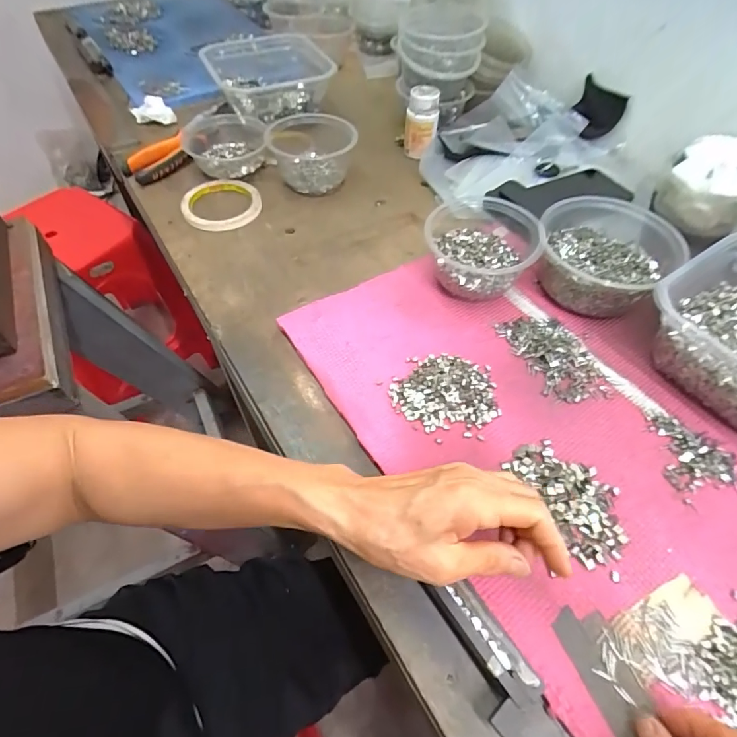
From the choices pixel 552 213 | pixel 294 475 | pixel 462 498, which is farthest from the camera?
pixel 552 213

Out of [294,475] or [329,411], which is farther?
[329,411]

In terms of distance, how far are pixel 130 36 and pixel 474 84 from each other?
68.0cm

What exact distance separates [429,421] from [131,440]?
22.8 cm

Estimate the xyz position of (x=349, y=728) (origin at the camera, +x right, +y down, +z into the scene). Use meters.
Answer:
(-0.034, 0.654, 0.802)

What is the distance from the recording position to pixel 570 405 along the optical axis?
392mm

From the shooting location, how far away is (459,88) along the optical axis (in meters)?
0.619

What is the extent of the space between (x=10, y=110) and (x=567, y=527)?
1.707 meters

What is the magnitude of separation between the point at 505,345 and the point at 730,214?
0.301m

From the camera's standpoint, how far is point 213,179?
578mm

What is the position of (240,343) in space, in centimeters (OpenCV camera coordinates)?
(-12.7, -2.5, 43.9)

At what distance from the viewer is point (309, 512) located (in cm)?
26.5

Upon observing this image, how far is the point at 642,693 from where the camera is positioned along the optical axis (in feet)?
0.889

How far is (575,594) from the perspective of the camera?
0.303 meters

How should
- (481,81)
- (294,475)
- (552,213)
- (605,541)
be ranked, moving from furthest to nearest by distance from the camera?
(481,81) > (552,213) > (605,541) > (294,475)

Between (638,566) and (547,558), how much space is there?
105 mm

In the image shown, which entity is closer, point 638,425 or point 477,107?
point 638,425

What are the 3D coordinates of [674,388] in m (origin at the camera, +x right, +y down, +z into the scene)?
(0.281, 0.018, 0.405)

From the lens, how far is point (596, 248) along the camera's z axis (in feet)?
1.545

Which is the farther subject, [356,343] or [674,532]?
[356,343]

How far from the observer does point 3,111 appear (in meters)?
1.247

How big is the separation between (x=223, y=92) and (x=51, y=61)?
2.657 feet

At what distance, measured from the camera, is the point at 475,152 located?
2.020 ft
